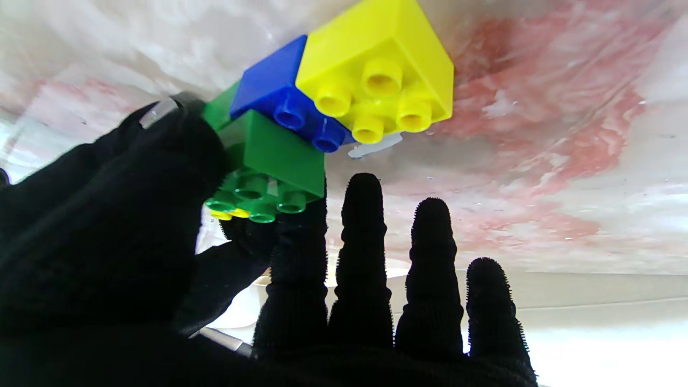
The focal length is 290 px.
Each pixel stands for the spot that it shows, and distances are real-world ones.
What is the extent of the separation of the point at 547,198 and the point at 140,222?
0.205m

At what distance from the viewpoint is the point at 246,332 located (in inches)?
28.62

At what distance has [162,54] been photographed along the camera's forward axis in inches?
4.14

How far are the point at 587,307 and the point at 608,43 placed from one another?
0.362 m

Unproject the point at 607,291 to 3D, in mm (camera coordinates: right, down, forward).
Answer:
(292, 105, 326)

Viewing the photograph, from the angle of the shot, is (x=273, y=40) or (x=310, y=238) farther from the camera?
(x=310, y=238)

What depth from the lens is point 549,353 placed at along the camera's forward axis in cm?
33.7

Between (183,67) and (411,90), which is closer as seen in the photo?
(411,90)

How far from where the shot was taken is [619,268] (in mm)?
316

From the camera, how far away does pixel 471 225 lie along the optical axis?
0.247 metres

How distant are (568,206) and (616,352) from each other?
24.3 cm

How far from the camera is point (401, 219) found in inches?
10.18

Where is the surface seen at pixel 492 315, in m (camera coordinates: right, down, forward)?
(0.058, 0.047, 0.117)

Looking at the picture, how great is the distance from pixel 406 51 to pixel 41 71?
0.154 m

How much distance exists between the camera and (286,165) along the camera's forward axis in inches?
3.85

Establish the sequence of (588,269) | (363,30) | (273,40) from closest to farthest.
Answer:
(363,30)
(273,40)
(588,269)

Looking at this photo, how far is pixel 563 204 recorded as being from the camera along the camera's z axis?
0.186 m

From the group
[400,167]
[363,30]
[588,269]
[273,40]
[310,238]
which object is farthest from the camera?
[588,269]

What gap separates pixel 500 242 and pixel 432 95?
9.90 inches

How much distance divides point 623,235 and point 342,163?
0.229 m

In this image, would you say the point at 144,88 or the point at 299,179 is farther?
the point at 144,88

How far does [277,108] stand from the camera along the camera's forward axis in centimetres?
9.3

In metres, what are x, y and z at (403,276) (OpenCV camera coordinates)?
(0.095, 0.134, 0.502)
